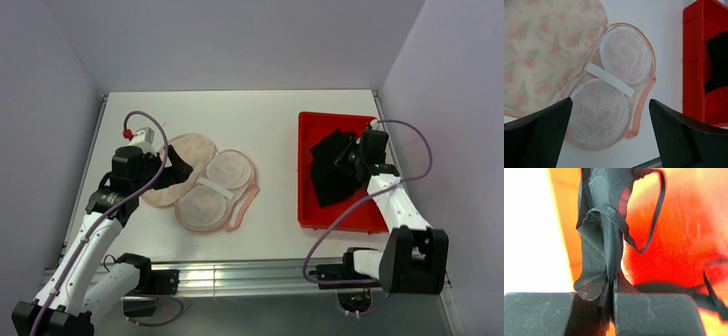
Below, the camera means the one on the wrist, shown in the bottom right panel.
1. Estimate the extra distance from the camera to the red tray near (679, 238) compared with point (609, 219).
From the viewpoint, the red tray near (679, 238) is farther than point (609, 219) by approximately 10.2 cm.
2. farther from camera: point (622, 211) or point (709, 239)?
Measured from the camera, the farther of point (622, 211) and point (709, 239) is point (709, 239).
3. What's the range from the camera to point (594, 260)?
From the viewpoint of this photo, point (594, 260) is 17.1 cm away.
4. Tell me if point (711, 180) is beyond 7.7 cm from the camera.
Yep
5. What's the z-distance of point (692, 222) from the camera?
From where the picture was taken, point (692, 222) is about 19.5 cm away.
